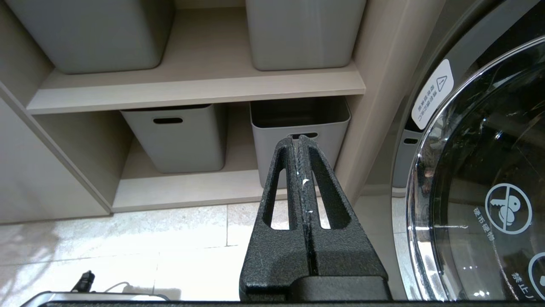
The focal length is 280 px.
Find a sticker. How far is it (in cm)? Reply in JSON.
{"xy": [440, 84], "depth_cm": 33.7}
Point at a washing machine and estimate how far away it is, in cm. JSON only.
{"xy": [468, 172], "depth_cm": 37.0}
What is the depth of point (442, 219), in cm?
41.9
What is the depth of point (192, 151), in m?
0.835
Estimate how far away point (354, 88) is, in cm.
57.8
